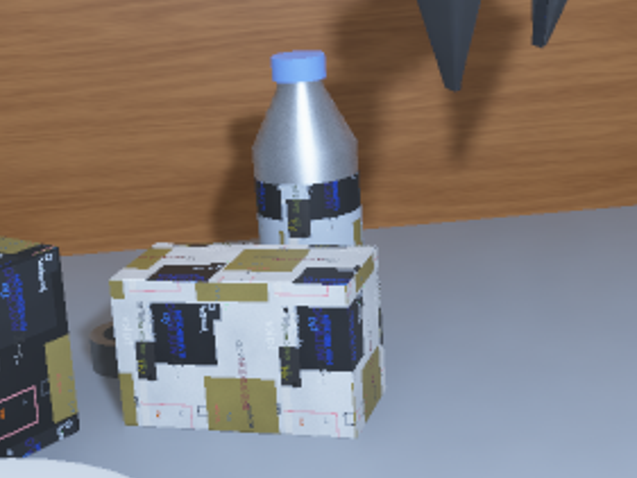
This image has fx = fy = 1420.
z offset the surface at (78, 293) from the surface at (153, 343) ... 23.8cm
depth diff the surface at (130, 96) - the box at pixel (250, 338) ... 36.5cm
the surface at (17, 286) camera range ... 67.6cm
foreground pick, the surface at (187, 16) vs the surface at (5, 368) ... The surface at (5, 368)
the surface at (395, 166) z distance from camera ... 108.8cm
